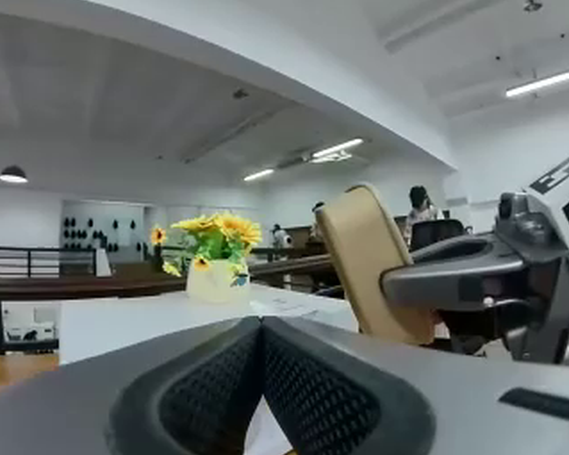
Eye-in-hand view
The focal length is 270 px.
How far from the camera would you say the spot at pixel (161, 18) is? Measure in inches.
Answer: 35.9
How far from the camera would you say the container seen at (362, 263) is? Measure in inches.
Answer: 8.5
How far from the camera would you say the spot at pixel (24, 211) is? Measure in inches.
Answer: 150.0
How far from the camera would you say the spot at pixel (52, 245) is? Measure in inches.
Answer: 169.3
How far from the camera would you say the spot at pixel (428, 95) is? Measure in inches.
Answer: 152.3
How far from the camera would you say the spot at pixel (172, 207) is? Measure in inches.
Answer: 221.1
